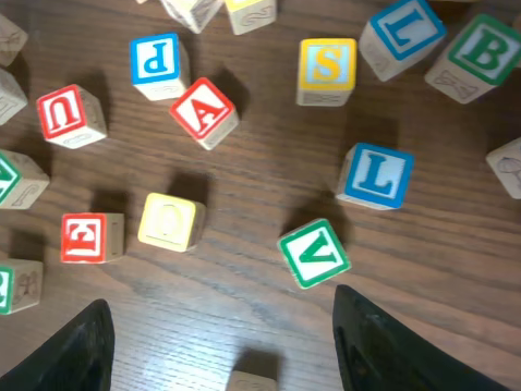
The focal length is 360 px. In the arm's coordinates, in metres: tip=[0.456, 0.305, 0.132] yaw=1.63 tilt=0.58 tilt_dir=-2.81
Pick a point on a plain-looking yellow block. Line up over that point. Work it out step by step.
Plain-looking yellow block: at (173, 215)
Spot straight below the gripper: (250, 274)
Error right in the picture ≈ -0.042 m
Error up in the picture ≈ 0.037 m
Picture right, in the arm's axes = (cos(yaw), sin(yaw)) = (cos(1.63), sin(1.63)) = (-0.059, 0.998)
Picture up, in the arm's axes = (-sin(yaw), cos(yaw)) = (-0.998, -0.059)
Move = error right · picture right + error up · picture up = -0.042 · (-0.059, 0.998) + 0.037 · (-0.998, -0.059) = (-0.034, -0.044) m
New position = tip + move = (0.456, 0.305) + (-0.034, -0.044) = (0.422, 0.261) m
Length of the move = √((-0.034)² + (-0.044)²) = 0.056 m
Lined up before the move (within 0.02 m)? 0.056 ≥ 0.02, so no
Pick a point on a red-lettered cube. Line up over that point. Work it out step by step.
Red-lettered cube: at (93, 229)
Spot straight below the gripper: (250, 274)
Error right in the picture ≈ -0.093 m
Error up in the picture ≈ 0.029 m
Picture right, in the arm's axes = (cos(yaw), sin(yaw)) = (cos(1.63), sin(1.63)) = (-0.059, 0.998)
Picture up, in the arm's axes = (-sin(yaw), cos(yaw)) = (-0.998, -0.059)
Move = error right · picture right + error up · picture up = -0.093 · (-0.059, 0.998) + 0.029 · (-0.998, -0.059) = (-0.023, -0.095) m
New position = tip + move = (0.456, 0.305) + (-0.023, -0.095) = (0.433, 0.210) m
Length of the move = √((-0.023)² + (-0.095)²) = 0.098 m
Lined up before the move (within 0.02 m)? 0.098 ≥ 0.02, so no
